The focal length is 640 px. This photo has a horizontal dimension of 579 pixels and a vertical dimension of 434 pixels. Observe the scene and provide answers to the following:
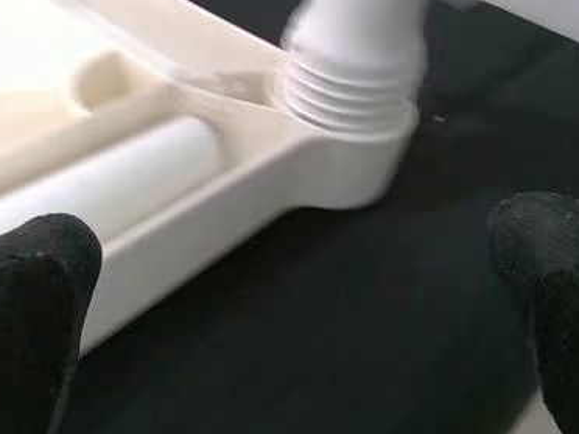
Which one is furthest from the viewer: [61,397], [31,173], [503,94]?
[503,94]

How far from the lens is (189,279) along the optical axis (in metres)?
0.218

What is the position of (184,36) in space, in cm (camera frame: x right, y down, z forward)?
(-5.2, -8.9, 30.1)

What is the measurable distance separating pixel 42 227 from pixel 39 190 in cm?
10.4

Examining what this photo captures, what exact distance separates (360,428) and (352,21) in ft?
0.442

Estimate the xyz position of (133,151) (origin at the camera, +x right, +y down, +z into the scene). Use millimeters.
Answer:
(-53, -22, 211)

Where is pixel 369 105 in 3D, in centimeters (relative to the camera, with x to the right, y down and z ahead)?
(3.0, -4.2, 23.4)

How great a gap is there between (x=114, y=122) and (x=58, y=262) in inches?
5.84

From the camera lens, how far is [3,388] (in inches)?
2.63

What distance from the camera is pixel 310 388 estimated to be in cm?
20.7

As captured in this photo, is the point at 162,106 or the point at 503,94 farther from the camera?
the point at 503,94

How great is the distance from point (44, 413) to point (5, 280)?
17 millimetres

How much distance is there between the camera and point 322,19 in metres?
0.223

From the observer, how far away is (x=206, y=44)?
11.48 inches

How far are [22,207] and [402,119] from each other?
14.4 cm

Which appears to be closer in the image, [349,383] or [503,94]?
[349,383]

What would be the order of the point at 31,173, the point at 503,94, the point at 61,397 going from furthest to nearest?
the point at 503,94 → the point at 31,173 → the point at 61,397

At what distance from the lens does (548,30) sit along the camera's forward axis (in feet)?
1.494

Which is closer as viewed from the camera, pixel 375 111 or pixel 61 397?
pixel 61 397

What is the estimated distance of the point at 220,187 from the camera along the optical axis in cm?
20.2

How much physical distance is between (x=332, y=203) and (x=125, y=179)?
91mm

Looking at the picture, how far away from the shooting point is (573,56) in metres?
0.432

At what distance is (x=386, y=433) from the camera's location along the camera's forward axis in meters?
0.204
